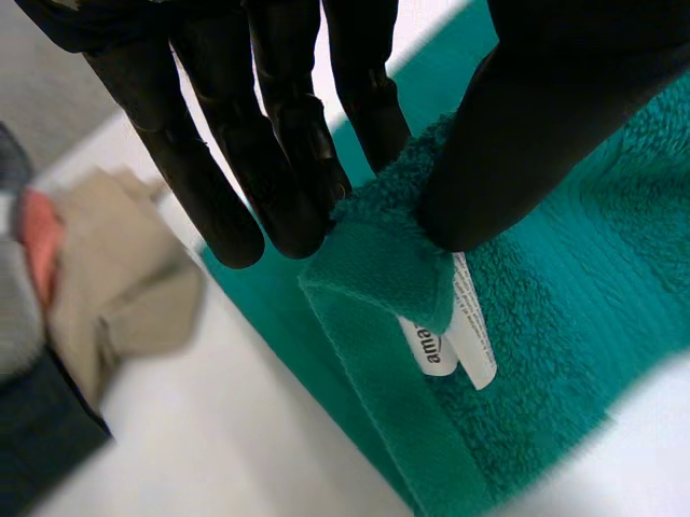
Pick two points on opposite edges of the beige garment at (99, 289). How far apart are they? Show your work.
Physical size ≈ 9.1 cm
Endpoints: (49, 314), (183, 248)
Apparent size = sqrt((183 - 49)^2 + (314 - 248)^2) = 149 px
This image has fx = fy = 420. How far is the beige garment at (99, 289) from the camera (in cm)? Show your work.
Distance = focal length * physical size / apparent size = 420 * 9.1 / 149 = 25.7 cm
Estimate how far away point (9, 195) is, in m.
0.34
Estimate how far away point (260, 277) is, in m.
0.26
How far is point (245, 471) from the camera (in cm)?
20.2
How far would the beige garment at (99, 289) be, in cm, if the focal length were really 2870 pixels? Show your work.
Distance = focal length * physical size / apparent size = 2870 * 9.1 / 149 = 175.3 cm
